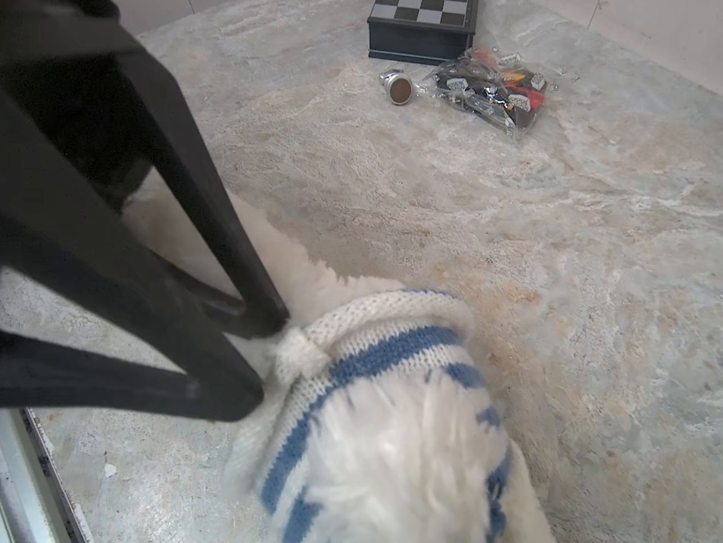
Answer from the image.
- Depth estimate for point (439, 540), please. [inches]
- 2.3 in.
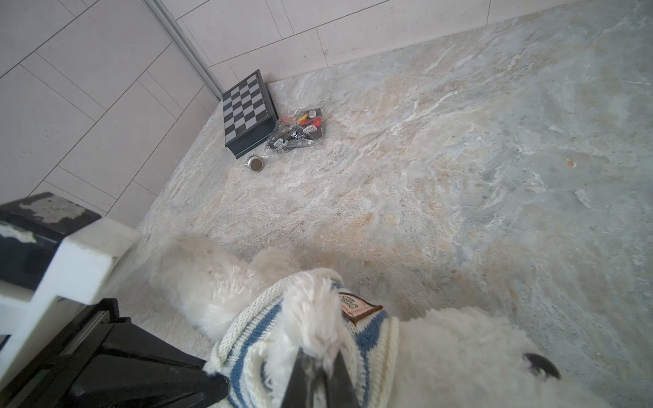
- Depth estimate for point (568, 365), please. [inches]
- 7.1 in.
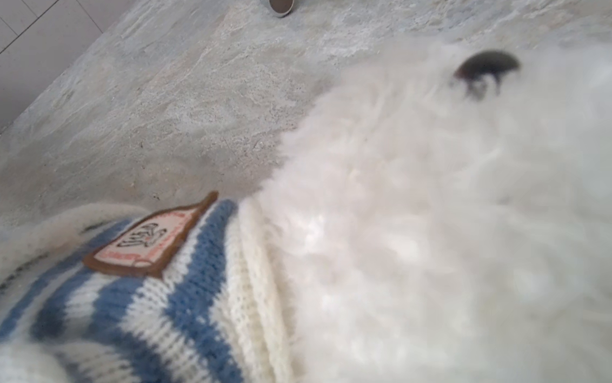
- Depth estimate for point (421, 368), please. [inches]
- 2.4 in.
